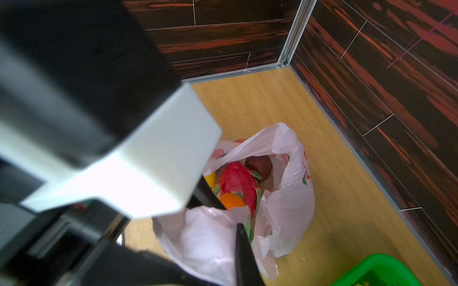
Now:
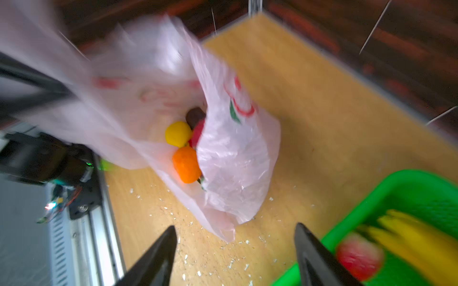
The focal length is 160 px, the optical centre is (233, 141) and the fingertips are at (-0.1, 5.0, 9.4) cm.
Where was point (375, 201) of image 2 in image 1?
[360, 276]
